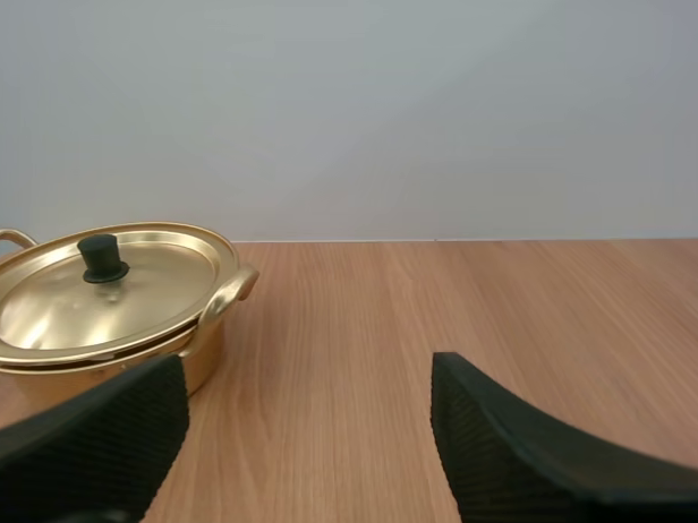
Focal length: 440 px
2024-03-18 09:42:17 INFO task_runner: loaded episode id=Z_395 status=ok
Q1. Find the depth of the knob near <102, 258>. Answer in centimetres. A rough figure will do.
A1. ~29 centimeters

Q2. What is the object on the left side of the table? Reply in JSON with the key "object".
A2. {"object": "pot with a lid"}

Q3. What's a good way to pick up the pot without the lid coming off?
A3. Lift it level by both side handles.

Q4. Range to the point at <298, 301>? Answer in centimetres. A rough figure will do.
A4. ~41 centimeters

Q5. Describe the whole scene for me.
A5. A shiny gold-coloured pot with its lid on sits at the left of a wooden table, partly cut off by the picture's edge. The rest of the table is clear, with a plain pale wall behind it. Two dark gripper fingers reach in from the bottom corners.

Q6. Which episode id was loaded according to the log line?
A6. Z_395

